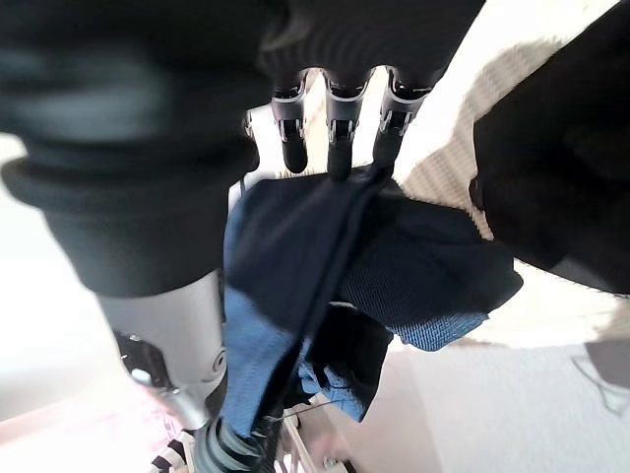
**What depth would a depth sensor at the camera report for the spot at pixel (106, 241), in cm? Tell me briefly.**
From the lens, the spot at pixel (106, 241) is about 7 centimetres away.

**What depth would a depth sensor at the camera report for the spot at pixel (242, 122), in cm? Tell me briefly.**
From the lens, the spot at pixel (242, 122) is about 6 centimetres away.

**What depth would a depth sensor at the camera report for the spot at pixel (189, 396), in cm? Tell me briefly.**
From the lens, the spot at pixel (189, 396) is about 14 centimetres away.

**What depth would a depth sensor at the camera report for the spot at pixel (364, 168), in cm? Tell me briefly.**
From the lens, the spot at pixel (364, 168) is about 17 centimetres away.

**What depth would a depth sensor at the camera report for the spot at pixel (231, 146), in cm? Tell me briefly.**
From the lens, the spot at pixel (231, 146) is about 7 centimetres away.

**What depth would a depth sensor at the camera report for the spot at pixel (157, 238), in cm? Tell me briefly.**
From the lens, the spot at pixel (157, 238) is about 7 centimetres away.

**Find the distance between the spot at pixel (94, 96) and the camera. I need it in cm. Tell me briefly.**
In camera coordinates, the spot at pixel (94, 96) has a depth of 5 centimetres.

